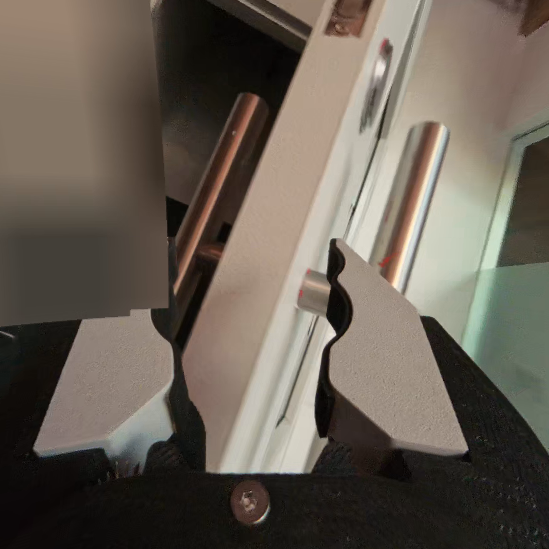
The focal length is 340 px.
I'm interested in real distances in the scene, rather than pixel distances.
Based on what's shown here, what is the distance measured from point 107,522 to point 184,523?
0.011 m

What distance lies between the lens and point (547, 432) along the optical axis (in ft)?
3.003

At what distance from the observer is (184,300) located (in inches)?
10.26

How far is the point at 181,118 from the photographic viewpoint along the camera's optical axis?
6.785 ft

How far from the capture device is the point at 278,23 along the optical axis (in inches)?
45.28

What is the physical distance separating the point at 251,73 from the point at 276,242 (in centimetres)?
246.6

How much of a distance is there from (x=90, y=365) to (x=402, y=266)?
0.226 meters

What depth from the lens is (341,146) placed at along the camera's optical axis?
0.238 metres

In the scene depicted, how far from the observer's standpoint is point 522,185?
1.355m

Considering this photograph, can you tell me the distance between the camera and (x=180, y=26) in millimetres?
1263

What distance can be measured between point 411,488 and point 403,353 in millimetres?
32

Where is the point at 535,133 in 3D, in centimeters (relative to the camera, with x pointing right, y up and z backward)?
(100.0, 54.8, -136.0)

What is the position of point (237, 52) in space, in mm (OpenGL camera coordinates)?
(-264, 1508, -2231)

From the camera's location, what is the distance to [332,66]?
0.230m

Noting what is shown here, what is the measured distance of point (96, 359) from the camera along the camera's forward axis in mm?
77

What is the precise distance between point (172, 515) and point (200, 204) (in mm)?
261

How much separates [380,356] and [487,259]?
4.777 feet

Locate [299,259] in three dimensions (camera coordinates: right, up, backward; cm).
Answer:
(1.4, 1.0, -21.1)
